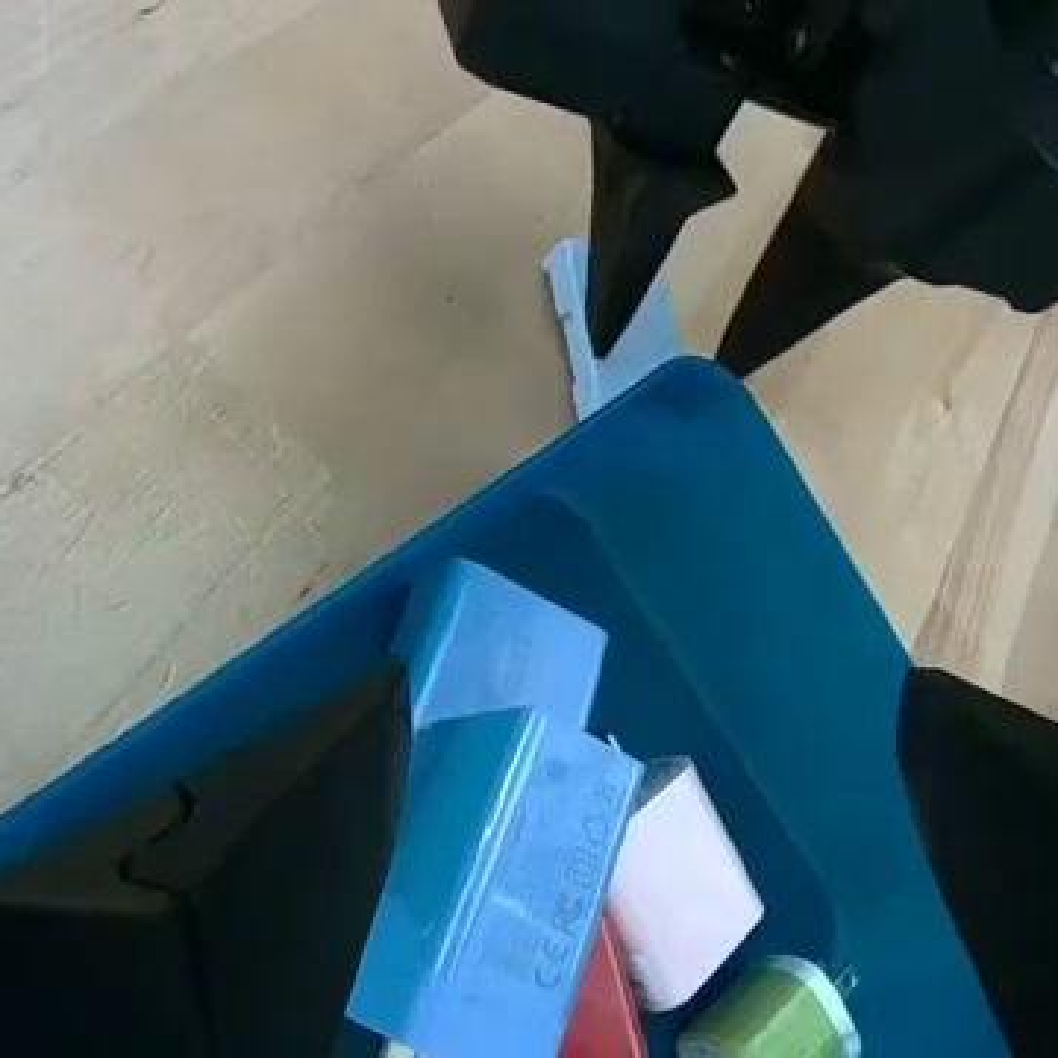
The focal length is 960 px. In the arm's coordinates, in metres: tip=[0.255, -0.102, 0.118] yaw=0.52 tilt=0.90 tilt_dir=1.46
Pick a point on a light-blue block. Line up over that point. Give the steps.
Light-blue block: pixel (495, 794)
Going straight down, the gripper lands at: (266, 785)
Error right in the picture ≈ 0.013 m
Error up in the picture ≈ -0.006 m
Picture right, in the arm's axes = (cos(yaw), sin(yaw)) = (cos(0.52), sin(0.52)) = (0.868, 0.497)
Picture up, in the arm's axes = (-sin(yaw), cos(yaw)) = (-0.497, 0.868)
Move = error right × picture right + error up × picture up = 0.013 × (0.868, 0.497) + (-0.006) × (-0.497, 0.868) = (0.014, 0.001) m
Target = tip + move = (0.255, -0.102) + (0.014, 0.001) = (0.269, -0.101) m
Length of the move = √(0.014² + 0.001²) = 0.014 m
Lined up before moving (within 0.02 m)? 0.014 < 0.02, so yes
